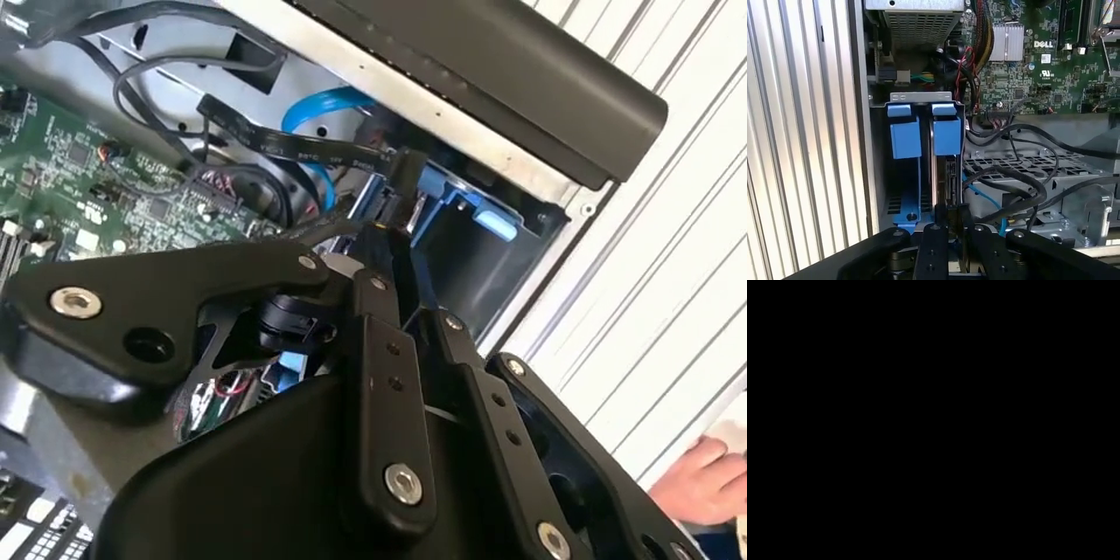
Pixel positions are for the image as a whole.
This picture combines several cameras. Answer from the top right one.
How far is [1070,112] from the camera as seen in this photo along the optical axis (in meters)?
0.33

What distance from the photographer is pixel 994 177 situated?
10.20 inches

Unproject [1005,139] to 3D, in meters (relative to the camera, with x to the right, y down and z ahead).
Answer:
(0.101, -0.006, 0.321)

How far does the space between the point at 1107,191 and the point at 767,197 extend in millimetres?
398

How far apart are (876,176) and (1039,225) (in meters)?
0.19

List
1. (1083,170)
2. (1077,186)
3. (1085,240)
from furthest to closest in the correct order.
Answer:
(1083,170), (1077,186), (1085,240)

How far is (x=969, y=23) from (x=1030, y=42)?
0.279 ft

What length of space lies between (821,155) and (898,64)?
0.16m

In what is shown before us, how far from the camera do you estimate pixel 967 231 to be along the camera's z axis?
10.7 cm

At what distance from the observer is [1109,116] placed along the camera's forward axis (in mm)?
347

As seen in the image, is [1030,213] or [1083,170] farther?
[1083,170]

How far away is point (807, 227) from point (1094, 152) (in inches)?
15.56

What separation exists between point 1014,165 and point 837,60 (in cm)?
26.4

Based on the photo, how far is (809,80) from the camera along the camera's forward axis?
0.29 m

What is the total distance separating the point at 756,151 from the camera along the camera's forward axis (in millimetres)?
302

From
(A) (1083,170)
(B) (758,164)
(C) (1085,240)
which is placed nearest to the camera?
(C) (1085,240)

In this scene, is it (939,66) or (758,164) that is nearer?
(939,66)

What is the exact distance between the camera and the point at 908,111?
161 mm

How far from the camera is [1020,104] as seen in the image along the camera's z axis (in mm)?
314

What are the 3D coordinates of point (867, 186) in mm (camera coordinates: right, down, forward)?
(-46, 31, 162)

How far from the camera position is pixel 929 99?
0.17 m

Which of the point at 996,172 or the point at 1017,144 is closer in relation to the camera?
the point at 996,172

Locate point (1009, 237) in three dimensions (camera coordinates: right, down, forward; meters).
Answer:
(0.032, 0.039, 0.095)
